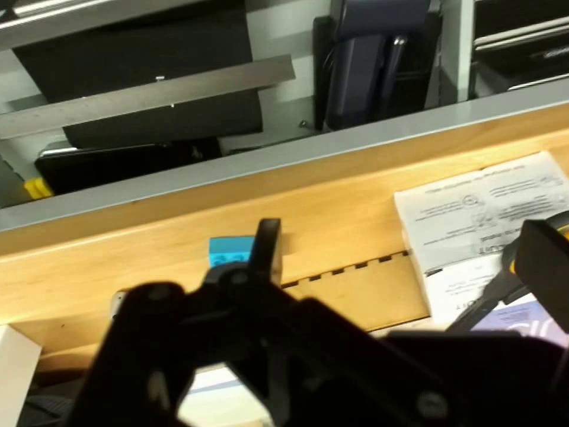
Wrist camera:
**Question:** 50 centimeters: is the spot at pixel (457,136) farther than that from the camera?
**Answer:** No

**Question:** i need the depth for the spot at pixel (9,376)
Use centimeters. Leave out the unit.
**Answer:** 46.9

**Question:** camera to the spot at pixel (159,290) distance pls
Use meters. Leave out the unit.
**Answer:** 0.107

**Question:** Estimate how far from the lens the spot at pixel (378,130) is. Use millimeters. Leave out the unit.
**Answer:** 434

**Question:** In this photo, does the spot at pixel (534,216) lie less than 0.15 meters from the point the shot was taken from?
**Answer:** No

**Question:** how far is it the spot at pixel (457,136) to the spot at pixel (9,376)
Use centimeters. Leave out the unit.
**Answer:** 51.1

